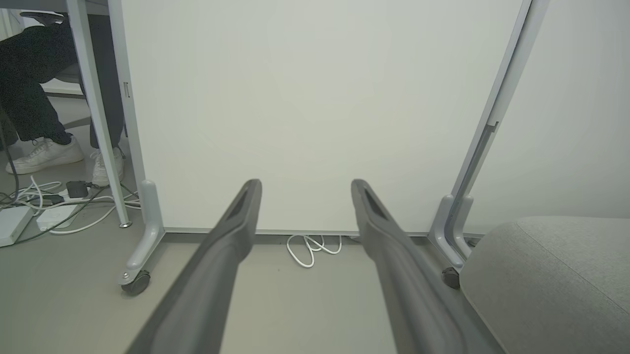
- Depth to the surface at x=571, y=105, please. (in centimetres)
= 72.8
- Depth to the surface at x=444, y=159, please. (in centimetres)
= 76.2
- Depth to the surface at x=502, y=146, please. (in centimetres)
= 76.7
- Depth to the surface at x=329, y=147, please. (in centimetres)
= 70.2
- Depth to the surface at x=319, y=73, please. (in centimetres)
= 61.4
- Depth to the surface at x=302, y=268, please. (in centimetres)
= 77.0
